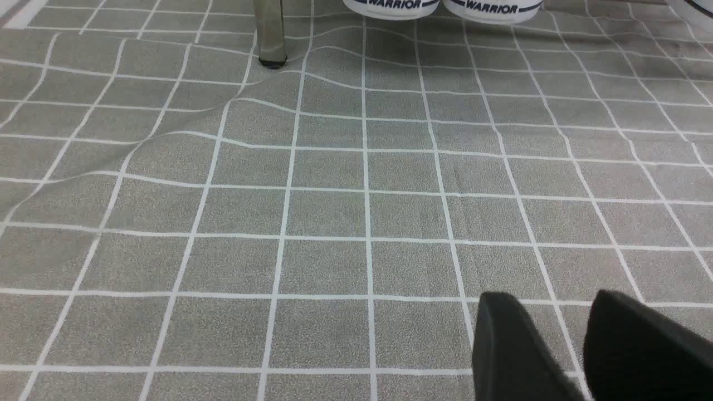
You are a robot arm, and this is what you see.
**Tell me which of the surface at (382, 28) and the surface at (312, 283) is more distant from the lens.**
surface at (382, 28)

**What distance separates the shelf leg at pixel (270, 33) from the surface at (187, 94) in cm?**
7.8

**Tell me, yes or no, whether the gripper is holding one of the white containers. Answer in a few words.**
No, it isn't.

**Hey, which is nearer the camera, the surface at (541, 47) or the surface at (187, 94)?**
surface at (187, 94)

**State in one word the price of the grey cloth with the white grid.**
Unknown

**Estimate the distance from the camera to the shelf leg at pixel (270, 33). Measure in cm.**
38.7

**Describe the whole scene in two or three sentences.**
A grey cloth with a grid of white lines covers most of the view, with a few wrinkles toward the left and back. Along the top edge are a metal leg and the lower parts of some white containers with dark lettering. Dark gripper fingers reach in from the bottom right.

